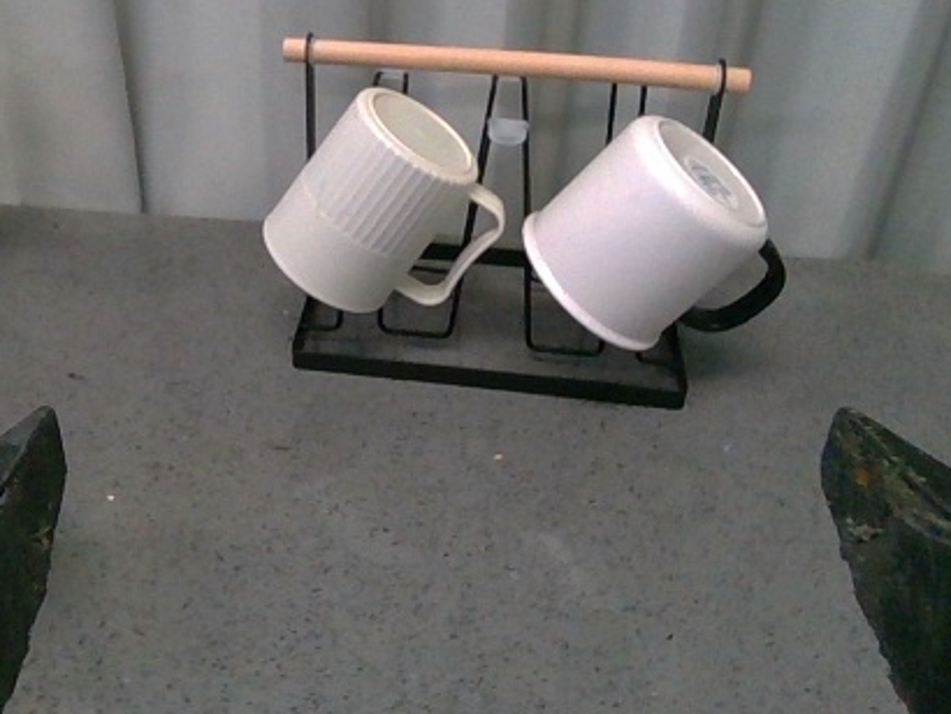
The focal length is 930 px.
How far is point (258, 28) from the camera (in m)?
0.611
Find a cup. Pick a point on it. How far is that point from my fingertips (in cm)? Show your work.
Where the fingertips would meet: pixel (421, 431), depth ~ 10.0 cm
Cup: pixel (390, 172), depth ~ 45.3 cm
Forward = object depth - fingertip depth = 45.3 - 10.0 = 35.3 cm
Right of the fingertips ~ 1.2 cm
Down from the fingertips ~ -4.8 cm
Distance = sqrt(forward**2 + right**2 + down**2) = sqrt(35.3**2 + 1.2**2 + (-4.8)**2) = 35.6 cm
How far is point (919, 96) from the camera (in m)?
0.613
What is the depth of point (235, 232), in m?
0.672
